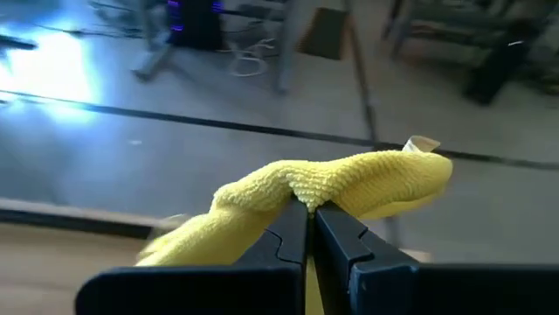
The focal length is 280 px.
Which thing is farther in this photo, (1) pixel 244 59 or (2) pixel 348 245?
(1) pixel 244 59

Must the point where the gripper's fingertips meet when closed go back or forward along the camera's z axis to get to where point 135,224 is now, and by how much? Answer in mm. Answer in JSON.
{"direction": "forward", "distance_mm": 392}

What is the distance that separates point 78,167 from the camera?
1.664 m

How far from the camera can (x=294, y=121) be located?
7.109ft

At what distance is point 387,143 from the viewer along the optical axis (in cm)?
210.8

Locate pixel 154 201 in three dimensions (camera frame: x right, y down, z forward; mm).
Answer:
(-716, 239, 1553)

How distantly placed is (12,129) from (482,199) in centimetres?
309.3

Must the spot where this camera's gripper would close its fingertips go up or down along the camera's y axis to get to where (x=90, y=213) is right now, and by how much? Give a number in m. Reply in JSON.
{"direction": "down", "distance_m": 0.082}

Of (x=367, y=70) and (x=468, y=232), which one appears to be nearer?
(x=468, y=232)

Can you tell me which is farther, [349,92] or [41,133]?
[349,92]

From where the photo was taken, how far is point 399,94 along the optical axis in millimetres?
2592

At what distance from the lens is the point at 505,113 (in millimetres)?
2608

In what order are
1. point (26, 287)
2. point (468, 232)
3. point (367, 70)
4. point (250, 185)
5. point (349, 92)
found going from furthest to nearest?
1. point (367, 70)
2. point (349, 92)
3. point (468, 232)
4. point (26, 287)
5. point (250, 185)

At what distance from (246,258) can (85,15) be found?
3.871 metres

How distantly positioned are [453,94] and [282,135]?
72.32 inches

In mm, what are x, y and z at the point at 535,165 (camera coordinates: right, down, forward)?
(1899, 58, 2121)

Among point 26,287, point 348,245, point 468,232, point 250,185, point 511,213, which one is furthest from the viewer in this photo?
point 511,213

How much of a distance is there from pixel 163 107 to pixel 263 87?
2.670 feet

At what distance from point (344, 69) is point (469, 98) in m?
1.229

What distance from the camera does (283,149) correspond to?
1.944 m

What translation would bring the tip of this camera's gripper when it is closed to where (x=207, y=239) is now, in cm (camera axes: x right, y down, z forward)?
(-3.9, 1.2, -0.3)

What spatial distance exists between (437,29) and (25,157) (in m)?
3.598

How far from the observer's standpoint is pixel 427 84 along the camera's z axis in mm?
2781

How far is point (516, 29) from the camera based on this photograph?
2.403 metres

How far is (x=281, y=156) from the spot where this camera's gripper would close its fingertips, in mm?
1786

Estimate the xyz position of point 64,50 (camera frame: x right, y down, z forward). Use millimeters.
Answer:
(-1961, -957, 2497)

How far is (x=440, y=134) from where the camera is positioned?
7.456ft
